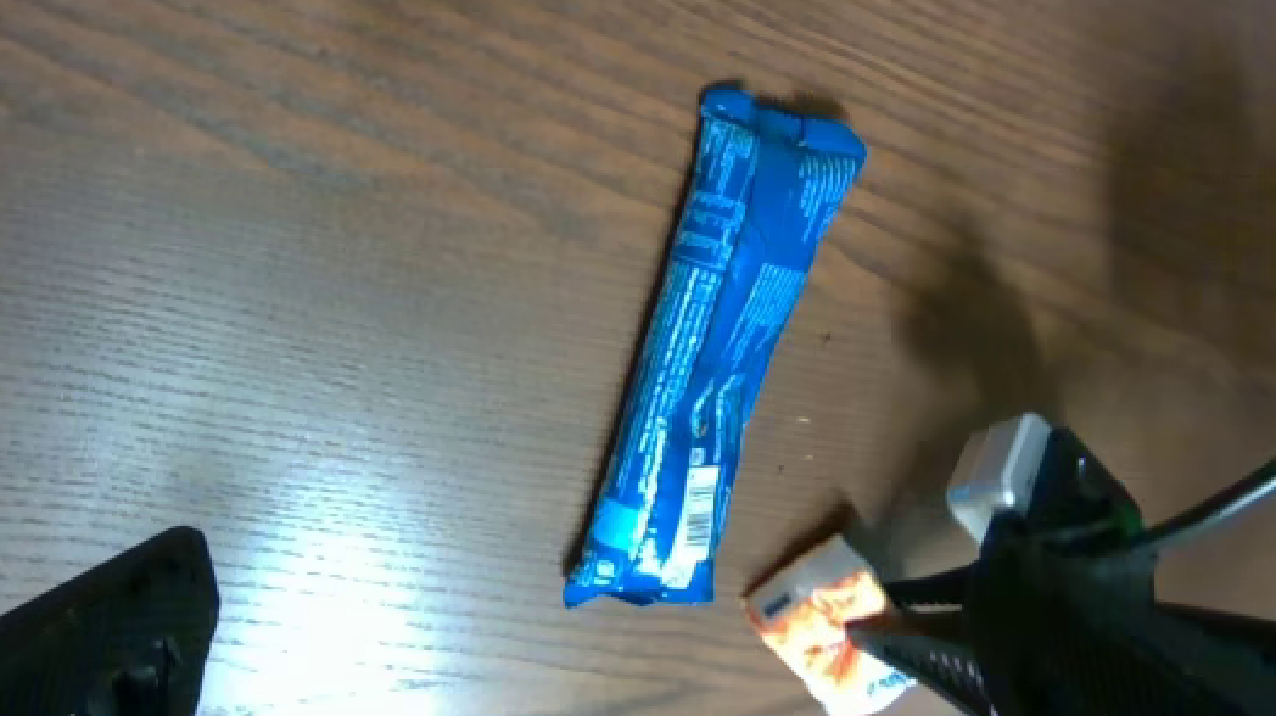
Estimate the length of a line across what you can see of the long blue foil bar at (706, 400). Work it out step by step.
True size ≈ 18.9 cm
Edge pixels: (650, 602), (788, 113)
Size in the image = √((788 - 650)² + (602 - 113)²) = 508 px
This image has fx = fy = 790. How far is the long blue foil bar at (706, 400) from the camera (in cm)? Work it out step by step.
Distance from the camera = focal length × true size / size in the image = 790 × 18.9 / 508 = 29.4 cm
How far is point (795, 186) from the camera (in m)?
0.27
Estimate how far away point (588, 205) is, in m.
0.28
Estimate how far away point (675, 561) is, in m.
0.29
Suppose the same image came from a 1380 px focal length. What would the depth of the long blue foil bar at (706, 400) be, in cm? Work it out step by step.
Distance from the camera = focal length × true size / size in the image = 1380 × 18.9 / 508 = 51.3 cm
